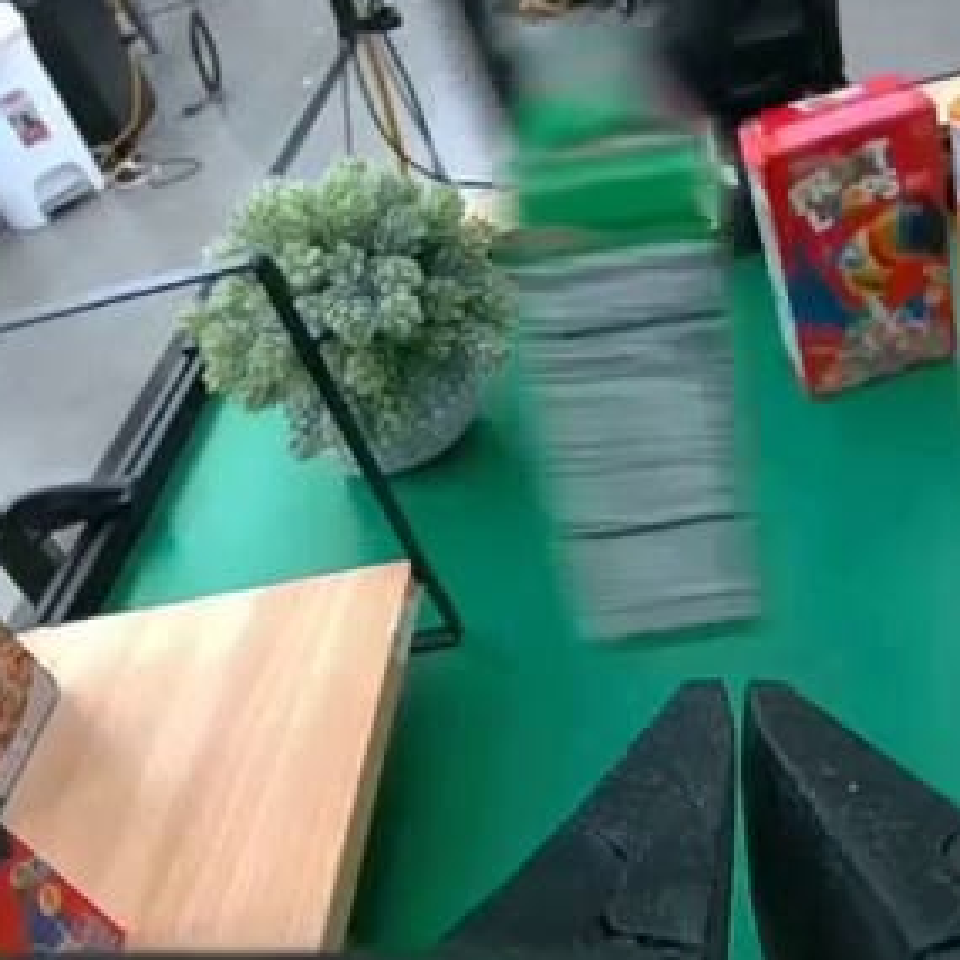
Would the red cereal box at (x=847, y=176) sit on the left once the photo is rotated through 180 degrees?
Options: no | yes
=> yes
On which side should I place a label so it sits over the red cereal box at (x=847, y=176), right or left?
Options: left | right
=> right
